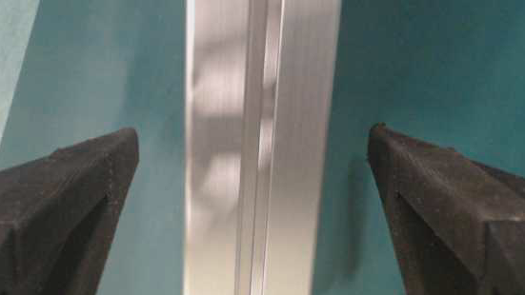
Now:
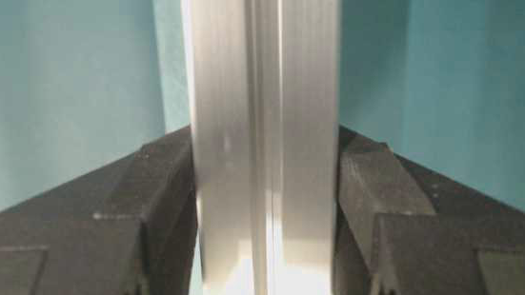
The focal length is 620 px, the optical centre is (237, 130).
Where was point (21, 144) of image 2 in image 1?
out of view
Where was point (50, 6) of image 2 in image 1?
out of view
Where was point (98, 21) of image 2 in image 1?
out of view
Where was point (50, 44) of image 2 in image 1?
out of view
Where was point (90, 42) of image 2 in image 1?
out of view
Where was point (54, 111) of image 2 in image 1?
out of view
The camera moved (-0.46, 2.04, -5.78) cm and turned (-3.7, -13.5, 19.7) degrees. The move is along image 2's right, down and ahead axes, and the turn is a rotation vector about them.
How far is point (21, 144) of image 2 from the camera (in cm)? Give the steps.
Same point in image 1: out of view, so can't triangulate
Depth by eye ≈ 26.3 cm
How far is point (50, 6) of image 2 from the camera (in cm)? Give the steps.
Same point in image 1: out of view, so can't triangulate
Depth by eye ≈ 23.8 cm
